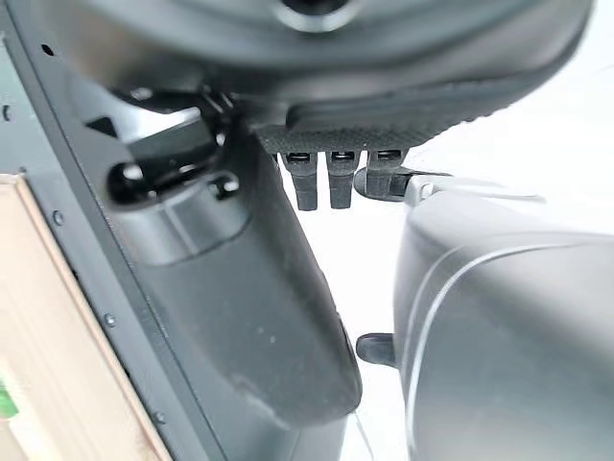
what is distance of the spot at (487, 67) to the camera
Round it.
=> About 2 inches.
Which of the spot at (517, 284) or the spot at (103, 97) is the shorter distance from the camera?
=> The spot at (103, 97).
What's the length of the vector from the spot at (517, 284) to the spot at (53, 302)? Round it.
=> About 12 inches.
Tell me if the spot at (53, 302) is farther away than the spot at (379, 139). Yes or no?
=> Yes.
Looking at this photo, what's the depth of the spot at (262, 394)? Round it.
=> About 3 inches.
